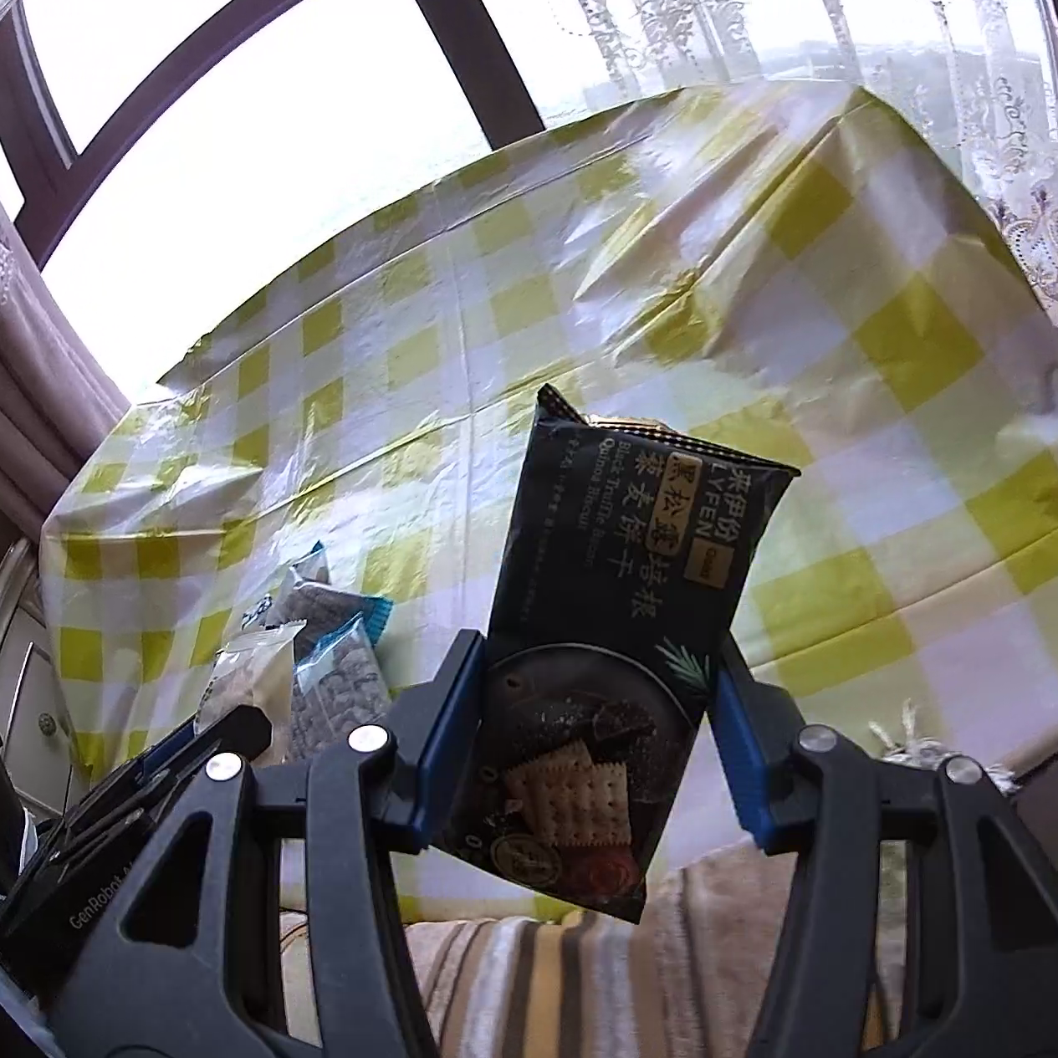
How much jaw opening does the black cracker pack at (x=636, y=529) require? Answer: I'd put it at 49 mm.
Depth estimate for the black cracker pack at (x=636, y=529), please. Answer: I'd say 105 mm.
